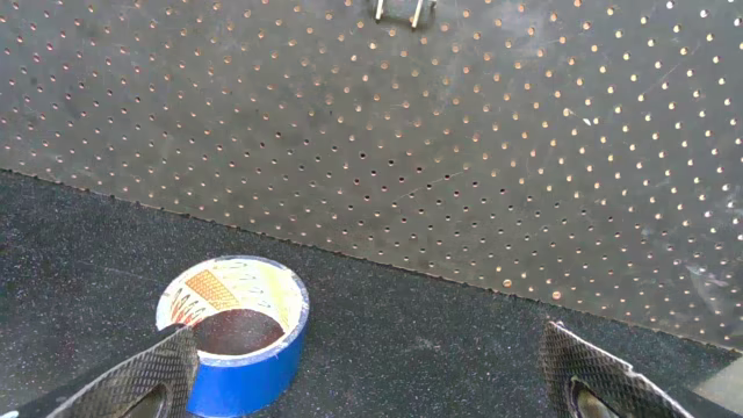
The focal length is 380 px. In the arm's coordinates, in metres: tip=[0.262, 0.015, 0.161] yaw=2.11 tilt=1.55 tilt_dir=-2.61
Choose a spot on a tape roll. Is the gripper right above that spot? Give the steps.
Tape roll: pixel (267, 355)
Spot straight below the gripper: below the picture
Error right in the picture ≈ -0.034 m
Error up in the picture ≈ 0.069 m
Picture right, in the arm's axes = (cos(yaw), sin(yaw)) = (cos(2.11), sin(2.11)) = (-0.513, 0.858)
Picture up, in the arm's axes = (-sin(yaw), cos(yaw)) = (-0.858, -0.513)
Move = error right * picture right + error up * picture up = -0.034 * (-0.513, 0.858) + 0.069 * (-0.858, -0.513) = (-0.042, -0.065) m
Target = tip + move = (0.262, 0.015) + (-0.042, -0.065) = (0.220, -0.050) m
Distance to move = sqrt((-0.042)^2 + (-0.065)^2) = 0.077 m
Lined up (within 0.02 m)? 0.077 >= 0.02, so no
